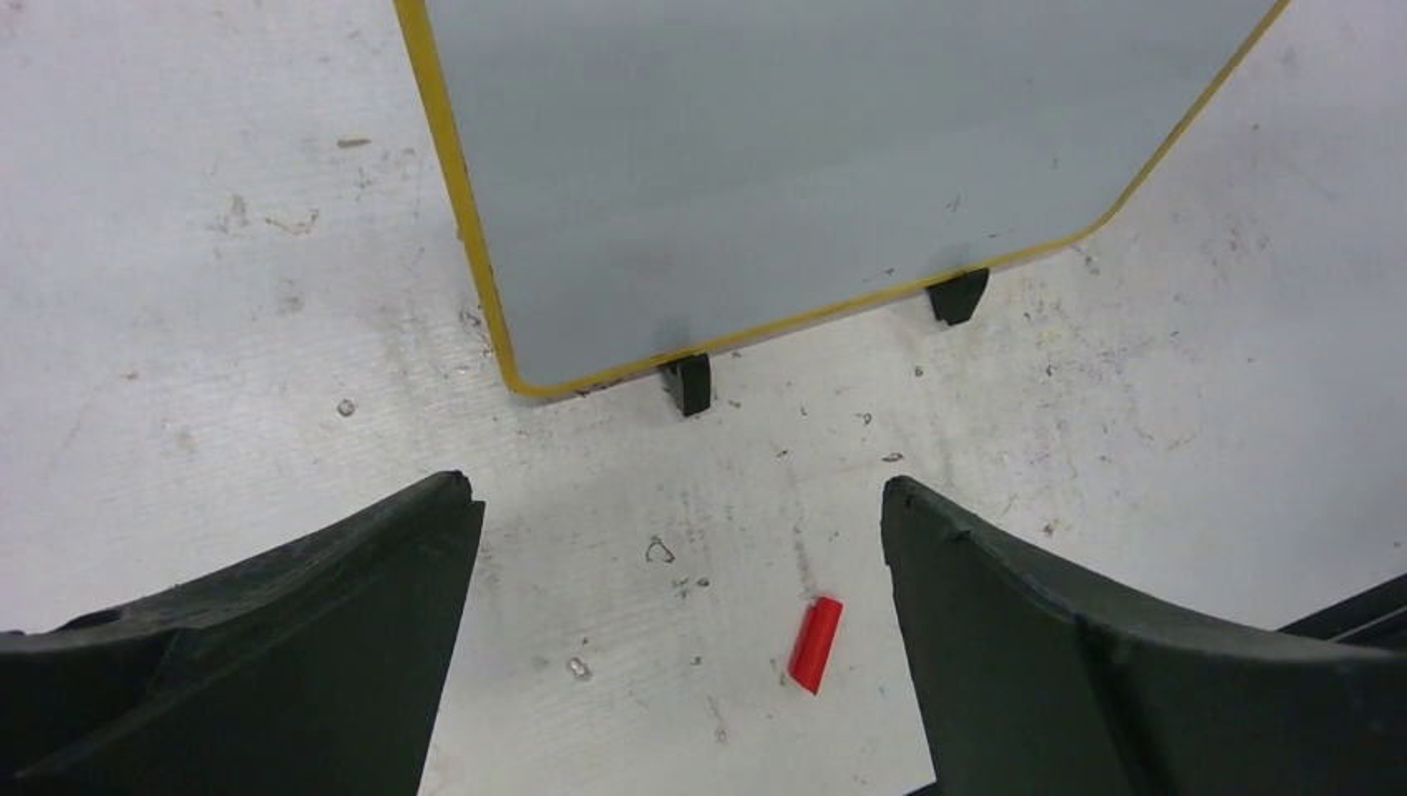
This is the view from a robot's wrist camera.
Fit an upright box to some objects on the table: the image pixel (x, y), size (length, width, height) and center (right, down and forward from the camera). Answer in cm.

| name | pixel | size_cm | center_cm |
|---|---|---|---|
| black plastic clip | [687, 378] | [2.3, 1.6, 2.8] | [-0.7, -0.5, 31.0] |
| black plastic clip | [954, 302] | [2.2, 1.5, 3.2] | [12.0, -4.6, 34.4] |

